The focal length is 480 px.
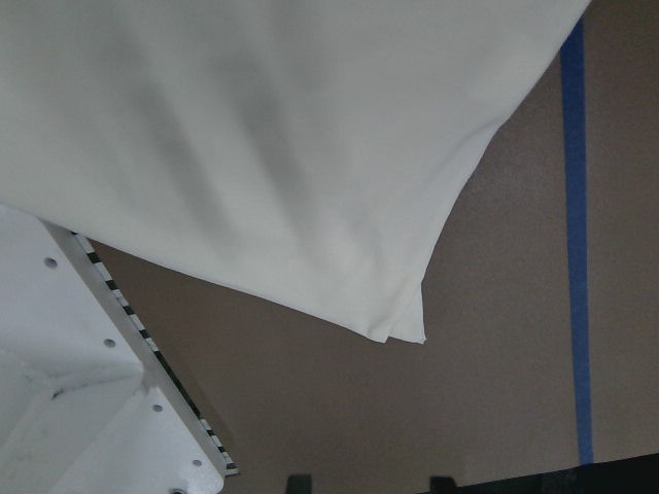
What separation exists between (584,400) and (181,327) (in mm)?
273

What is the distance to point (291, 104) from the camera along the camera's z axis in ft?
0.720

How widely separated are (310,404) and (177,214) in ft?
0.544

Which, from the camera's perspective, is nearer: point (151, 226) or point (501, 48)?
point (501, 48)

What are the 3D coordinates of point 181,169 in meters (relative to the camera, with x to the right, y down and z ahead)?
(-0.073, -0.037, 0.233)

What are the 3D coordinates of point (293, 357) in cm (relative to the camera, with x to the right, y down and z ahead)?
(-2.4, 7.3, 30.8)

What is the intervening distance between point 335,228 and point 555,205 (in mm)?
117

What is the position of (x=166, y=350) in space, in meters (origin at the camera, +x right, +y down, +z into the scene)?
(-0.106, 0.068, 0.307)

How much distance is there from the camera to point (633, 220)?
0.255 m

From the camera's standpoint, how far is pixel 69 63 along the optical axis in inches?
8.26

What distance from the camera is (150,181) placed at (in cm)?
23.7

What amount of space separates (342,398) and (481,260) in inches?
5.38

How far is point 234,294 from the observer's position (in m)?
0.284

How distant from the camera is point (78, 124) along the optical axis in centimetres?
22.4

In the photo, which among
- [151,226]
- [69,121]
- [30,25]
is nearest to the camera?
[30,25]

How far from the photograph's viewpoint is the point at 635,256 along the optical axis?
0.873ft

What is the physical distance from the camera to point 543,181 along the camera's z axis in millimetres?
243

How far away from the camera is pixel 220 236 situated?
251 mm

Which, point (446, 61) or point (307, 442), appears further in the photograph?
point (307, 442)

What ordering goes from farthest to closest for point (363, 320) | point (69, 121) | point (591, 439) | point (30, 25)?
point (591, 439)
point (363, 320)
point (69, 121)
point (30, 25)

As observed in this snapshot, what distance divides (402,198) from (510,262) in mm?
77

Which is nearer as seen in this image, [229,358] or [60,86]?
[60,86]

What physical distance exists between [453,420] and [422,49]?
0.820 feet
